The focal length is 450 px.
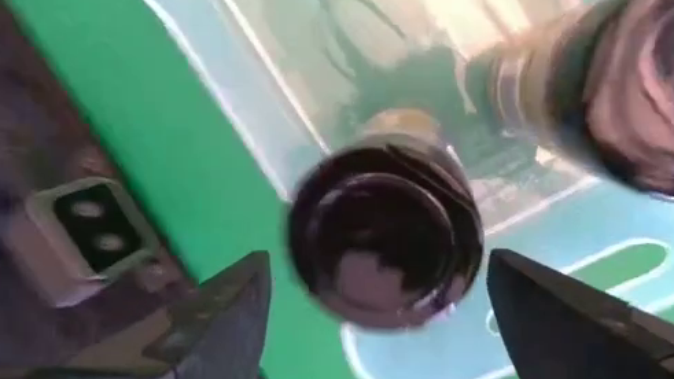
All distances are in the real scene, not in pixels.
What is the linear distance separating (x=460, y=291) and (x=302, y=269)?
1.38 inches

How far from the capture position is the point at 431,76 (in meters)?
0.19

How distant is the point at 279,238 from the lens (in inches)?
8.82

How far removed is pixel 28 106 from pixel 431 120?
205 millimetres

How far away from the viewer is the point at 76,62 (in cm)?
22.3

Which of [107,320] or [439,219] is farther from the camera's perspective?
[107,320]

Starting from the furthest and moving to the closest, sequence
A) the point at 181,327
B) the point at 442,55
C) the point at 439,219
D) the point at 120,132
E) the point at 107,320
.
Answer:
the point at 107,320
the point at 120,132
the point at 442,55
the point at 439,219
the point at 181,327

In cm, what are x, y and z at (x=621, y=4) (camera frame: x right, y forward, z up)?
(5.1, 7.9, 3.3)

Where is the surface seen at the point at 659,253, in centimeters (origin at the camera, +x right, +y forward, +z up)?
(13.9, 18.9, -2.8)

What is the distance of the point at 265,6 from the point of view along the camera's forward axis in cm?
19.7

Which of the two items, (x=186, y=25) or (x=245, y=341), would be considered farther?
(x=186, y=25)

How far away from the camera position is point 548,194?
19.2 cm

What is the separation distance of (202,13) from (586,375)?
20.0 cm

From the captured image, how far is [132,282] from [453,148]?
0.18 meters

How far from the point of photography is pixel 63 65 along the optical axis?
22.4cm

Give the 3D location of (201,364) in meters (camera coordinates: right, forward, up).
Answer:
(-0.019, 0.063, -0.025)

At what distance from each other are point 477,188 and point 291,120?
0.09 meters

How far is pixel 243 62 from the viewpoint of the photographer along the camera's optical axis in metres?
0.20

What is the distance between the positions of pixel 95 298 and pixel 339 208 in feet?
0.69

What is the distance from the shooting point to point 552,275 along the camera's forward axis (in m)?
0.09

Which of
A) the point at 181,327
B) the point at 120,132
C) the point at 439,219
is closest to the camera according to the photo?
the point at 181,327

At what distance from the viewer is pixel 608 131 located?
0.270 feet

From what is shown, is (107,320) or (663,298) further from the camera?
(107,320)
